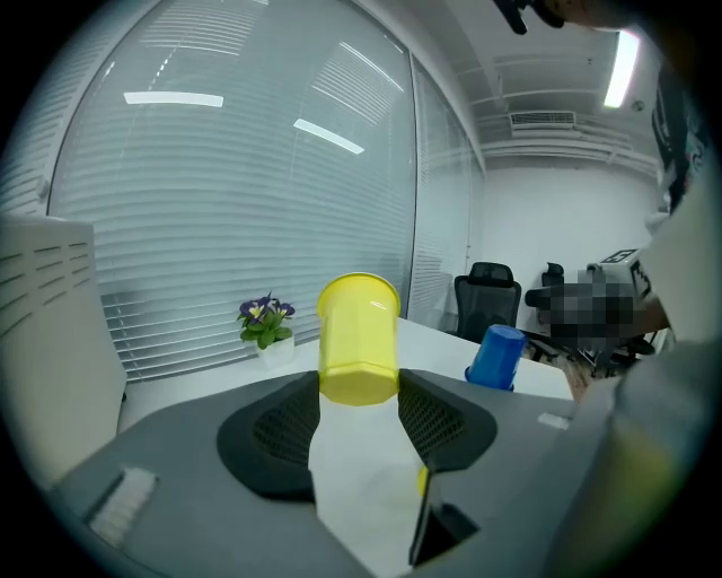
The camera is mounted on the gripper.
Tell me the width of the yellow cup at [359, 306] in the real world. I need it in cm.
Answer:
4.7
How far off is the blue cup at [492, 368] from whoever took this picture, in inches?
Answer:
6.6
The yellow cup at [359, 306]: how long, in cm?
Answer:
8.9
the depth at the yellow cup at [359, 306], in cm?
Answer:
11.0
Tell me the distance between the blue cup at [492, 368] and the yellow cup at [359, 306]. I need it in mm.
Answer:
193
